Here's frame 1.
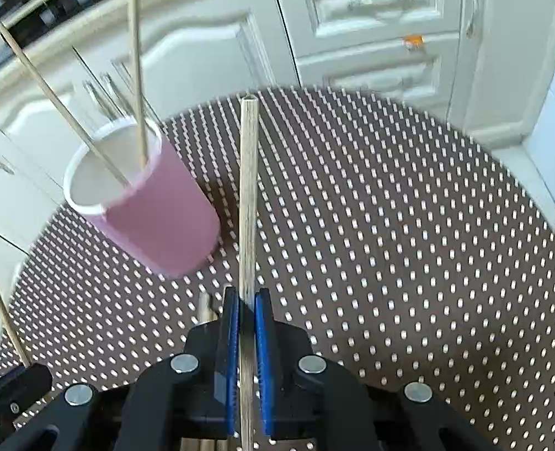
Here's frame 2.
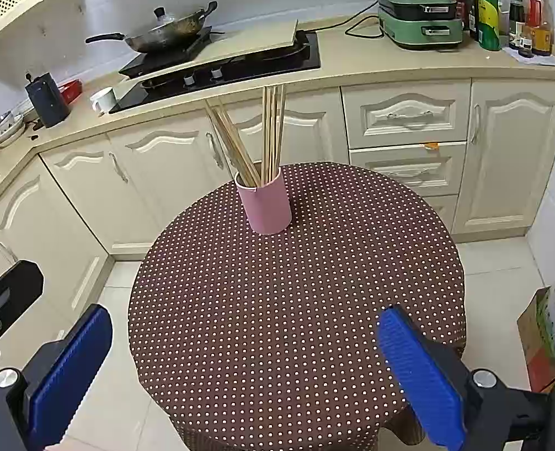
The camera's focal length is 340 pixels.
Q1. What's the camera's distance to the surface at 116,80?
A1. 1.38 meters

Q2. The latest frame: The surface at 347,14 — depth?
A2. 1.19 meters

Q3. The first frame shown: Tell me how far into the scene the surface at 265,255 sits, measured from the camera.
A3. 0.27 meters

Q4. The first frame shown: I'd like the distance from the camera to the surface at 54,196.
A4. 0.89 meters

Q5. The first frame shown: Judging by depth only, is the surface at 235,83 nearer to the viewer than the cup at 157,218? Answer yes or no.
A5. no

